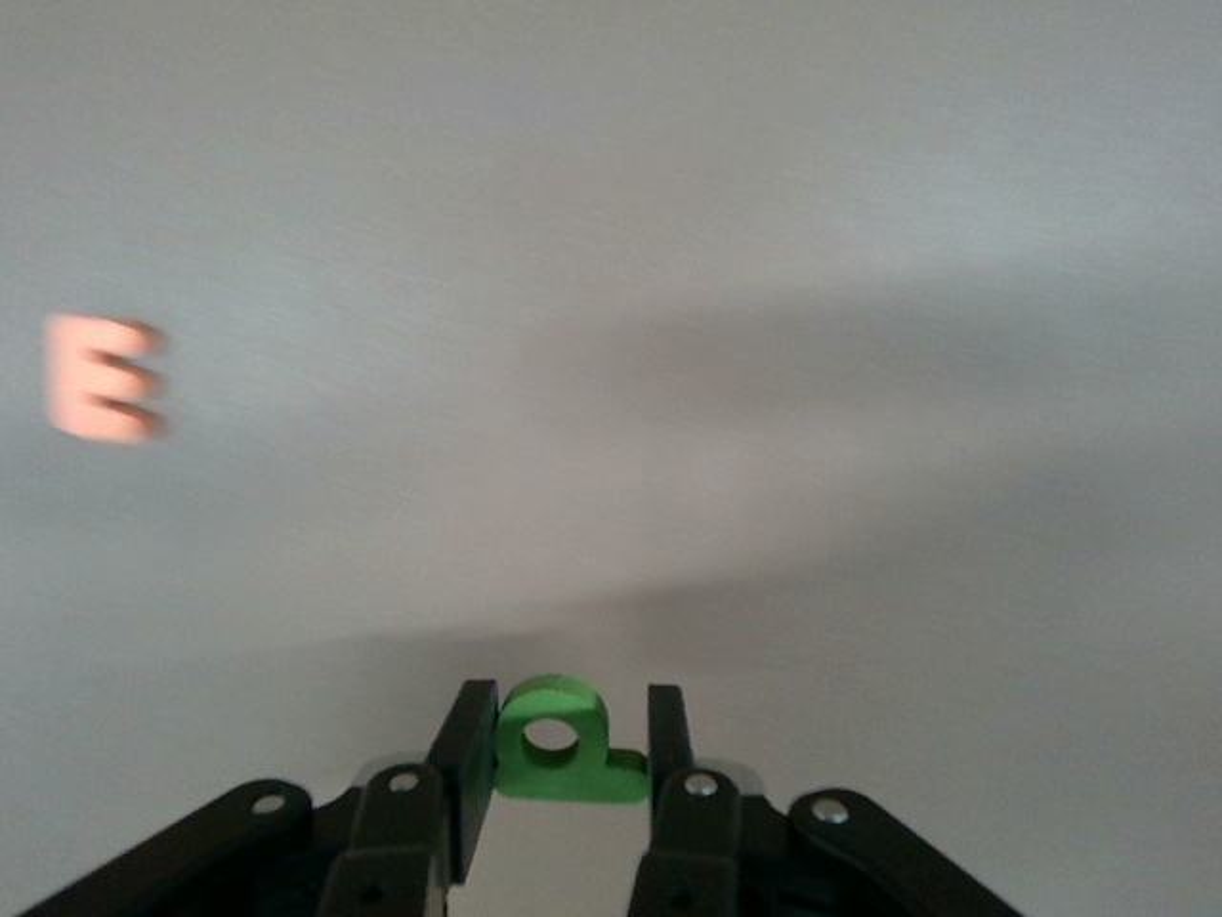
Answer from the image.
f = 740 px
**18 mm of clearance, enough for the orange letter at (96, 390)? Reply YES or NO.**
NO

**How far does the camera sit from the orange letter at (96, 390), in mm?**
199

